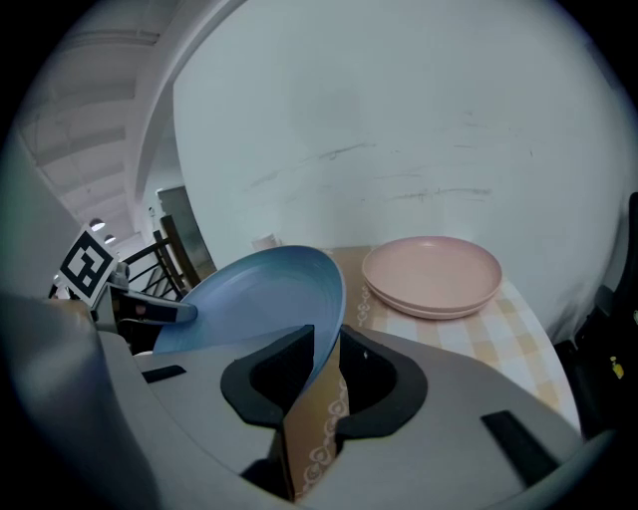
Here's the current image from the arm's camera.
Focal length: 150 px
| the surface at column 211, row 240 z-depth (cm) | 82.4 |
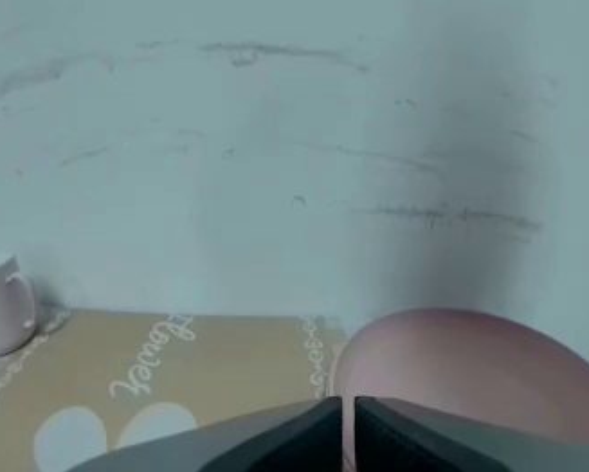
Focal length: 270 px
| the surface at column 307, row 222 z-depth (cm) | 29.4 |
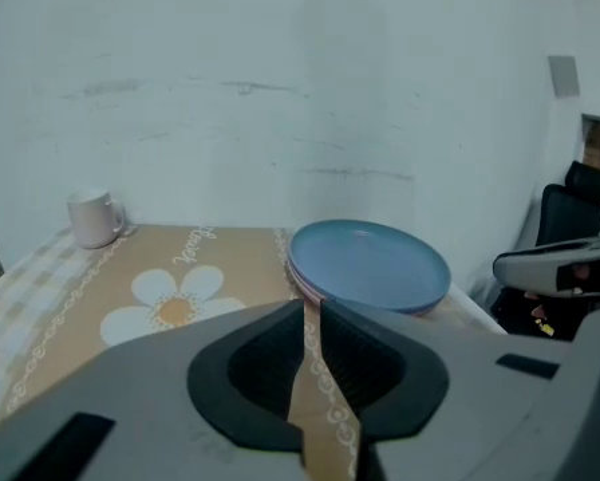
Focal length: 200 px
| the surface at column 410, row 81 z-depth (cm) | 33.3 |
